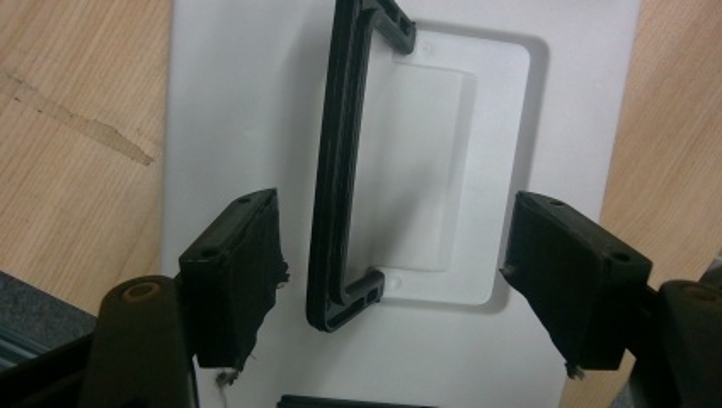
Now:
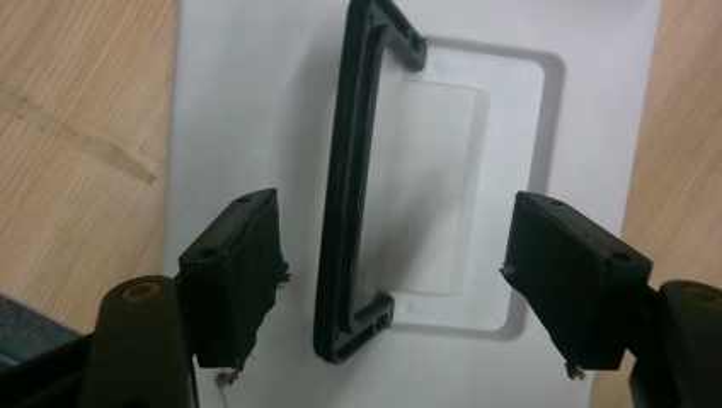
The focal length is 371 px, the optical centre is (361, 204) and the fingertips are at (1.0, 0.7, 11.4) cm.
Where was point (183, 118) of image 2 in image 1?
[177, 103]
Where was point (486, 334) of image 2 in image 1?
[472, 307]
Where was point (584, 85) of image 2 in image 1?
[568, 70]
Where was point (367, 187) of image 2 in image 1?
[357, 166]
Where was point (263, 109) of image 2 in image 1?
[256, 92]
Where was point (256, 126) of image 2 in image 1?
[249, 109]
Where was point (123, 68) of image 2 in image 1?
[118, 51]
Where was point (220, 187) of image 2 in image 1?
[216, 168]
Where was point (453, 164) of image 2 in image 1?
[441, 145]
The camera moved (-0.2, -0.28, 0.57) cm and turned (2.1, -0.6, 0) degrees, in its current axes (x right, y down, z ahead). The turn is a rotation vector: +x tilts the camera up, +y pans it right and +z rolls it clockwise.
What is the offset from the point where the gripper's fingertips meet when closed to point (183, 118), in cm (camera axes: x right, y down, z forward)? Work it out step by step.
Match in image 1: (177, 103)
Lens distortion: small
With the camera's turn undone = (177, 103) rotated by (-2.1, 0.6, 0) degrees = (183, 118)
Shift in x = 183 − 183 = 0 px, too small to triangulate
Depth ≈ 14.2 cm
Right of the camera = (x − centre x) × depth / focal length = (183 − 361) × 14.2 / 371 = -6.8 cm
Down from the camera = (y − centre y) × depth / focal length = (118 − 204) × 14.2 / 371 = -3.3 cm
From the fingertips = (right, down, depth) − fingertips = (-6.8, -3.3, 14.2) − (1.0, 0.7, 11.4) = (-7.8, -4.0, 2.8) cm
Would closing now pinch that exact spot? no
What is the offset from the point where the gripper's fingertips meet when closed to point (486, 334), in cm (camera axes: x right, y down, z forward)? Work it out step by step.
Match in image 1: (472, 307)
Lens distortion: small
With the camera's turn undone = (472, 307) rotated by (-2.1, 0.6, 0) degrees = (477, 322)
Shift in y = 322 − 334 = -12 px
Pixels from centre = 322 − 204 = 118 px
Depth = (focal length × move down − pixels from centre × move ahead) / shift = (371 × (-0.28) − 118 × 0.57) / (-12) = (-103.88 − 67.26) / (-12) = -171.14 / (-12) = 14.3 cm
Right of the camera = (x − centre x) × depth / focal length = (486 − 361) × 14.3 / 371 = 4.8 cm
Down from the camera = (y − centre y) × depth / focal length = (334 − 204) × 14.3 / 371 = 5.0 cm
From the fingertips = (right, down, depth) − fingertips = (4.8, 5.0, 14.3) − (1.0, 0.7, 11.4) = (3.8, 4.3, 2.9) cm
Would closing now pinch that exact spot? no
